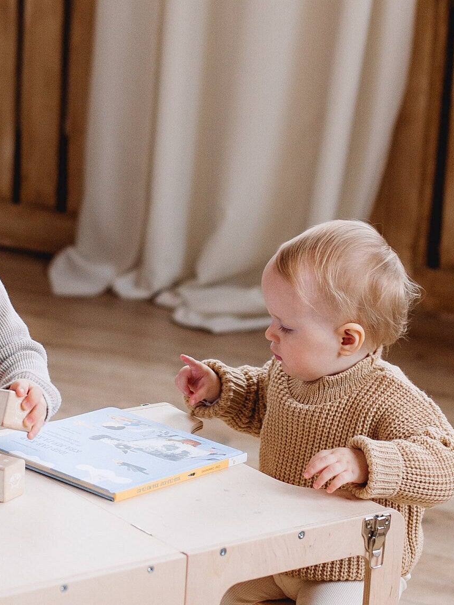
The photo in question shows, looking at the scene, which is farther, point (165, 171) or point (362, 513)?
point (165, 171)

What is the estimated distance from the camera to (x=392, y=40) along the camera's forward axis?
2.98m

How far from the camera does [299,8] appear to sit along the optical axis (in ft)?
9.87

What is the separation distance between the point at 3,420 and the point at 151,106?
1.83 metres

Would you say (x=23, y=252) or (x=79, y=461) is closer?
(x=79, y=461)

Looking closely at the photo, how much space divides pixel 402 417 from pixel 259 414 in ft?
0.68

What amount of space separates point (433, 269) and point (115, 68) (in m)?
0.75

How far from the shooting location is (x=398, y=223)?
3192 millimetres

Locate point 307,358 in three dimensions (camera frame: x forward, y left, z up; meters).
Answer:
(1.51, -0.08, -0.05)

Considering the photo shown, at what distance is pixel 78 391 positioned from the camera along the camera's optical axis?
8.82 feet

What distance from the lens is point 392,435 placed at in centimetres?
149

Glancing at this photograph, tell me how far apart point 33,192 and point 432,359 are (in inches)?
41.6

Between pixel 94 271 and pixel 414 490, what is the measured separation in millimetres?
1912

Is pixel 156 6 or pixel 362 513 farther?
pixel 156 6

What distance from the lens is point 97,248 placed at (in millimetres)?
3309

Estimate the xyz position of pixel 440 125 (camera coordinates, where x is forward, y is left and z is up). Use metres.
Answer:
(3.14, -0.41, 0.34)

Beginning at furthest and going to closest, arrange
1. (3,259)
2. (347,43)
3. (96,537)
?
(3,259), (347,43), (96,537)

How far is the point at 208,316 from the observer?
3103mm

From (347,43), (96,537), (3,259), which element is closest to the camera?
(96,537)

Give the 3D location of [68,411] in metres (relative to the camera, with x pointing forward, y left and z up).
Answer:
(2.58, 0.26, -0.18)

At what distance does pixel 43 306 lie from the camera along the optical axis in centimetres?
317

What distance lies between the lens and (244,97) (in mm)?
3040

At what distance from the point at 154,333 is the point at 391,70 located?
2.17 feet
